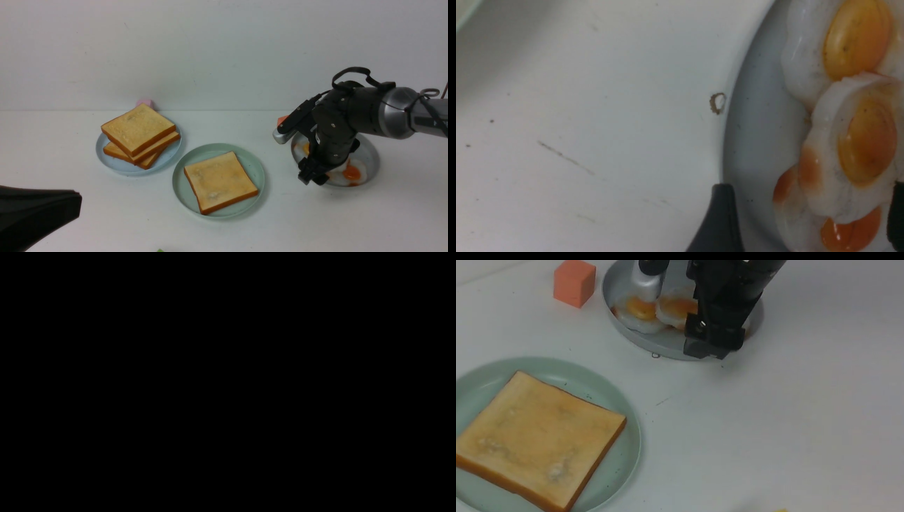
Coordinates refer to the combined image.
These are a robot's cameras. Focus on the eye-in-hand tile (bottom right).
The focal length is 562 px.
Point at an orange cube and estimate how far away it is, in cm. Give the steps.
Location: (574, 280)
Endpoints: (565, 302), (583, 260)
Size in the image = sqrt((583 - 565)^2 + (302 - 260)^2) = 46 px
Physical size ≈ 4.9 cm
Depth = focal length * physical size / size in the image = 562 * 4.9 / 46 = 59.9 cm
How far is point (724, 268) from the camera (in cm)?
46.8
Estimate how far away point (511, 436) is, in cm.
48.4
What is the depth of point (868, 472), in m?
0.534
